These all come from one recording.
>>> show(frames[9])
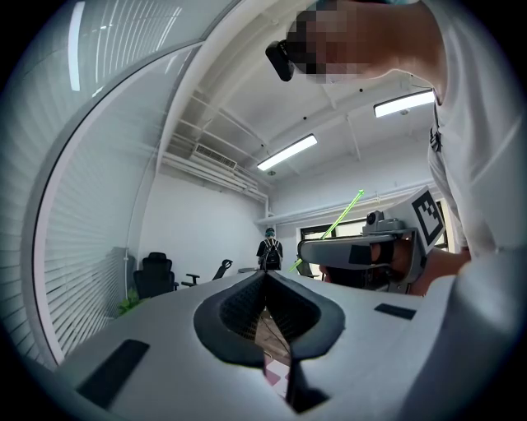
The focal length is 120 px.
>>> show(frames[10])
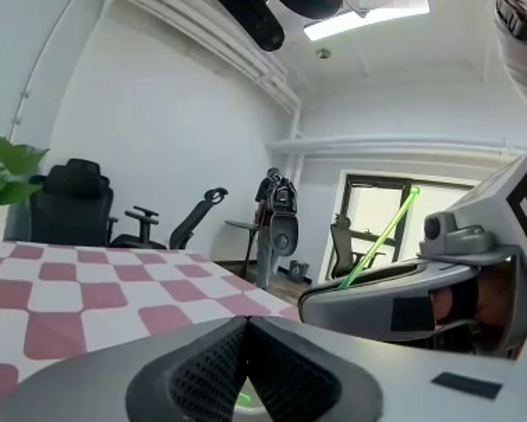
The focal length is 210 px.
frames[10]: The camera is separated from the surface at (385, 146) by 7.5 ft.
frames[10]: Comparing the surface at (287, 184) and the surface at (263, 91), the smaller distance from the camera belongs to the surface at (287, 184).
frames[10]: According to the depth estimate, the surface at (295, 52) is 8.7 ft from the camera.
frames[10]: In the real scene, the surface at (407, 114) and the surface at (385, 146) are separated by 2.1 ft, point to point.
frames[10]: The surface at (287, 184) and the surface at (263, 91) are 6.3 ft apart.
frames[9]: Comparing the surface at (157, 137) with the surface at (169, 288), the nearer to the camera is the surface at (157, 137).
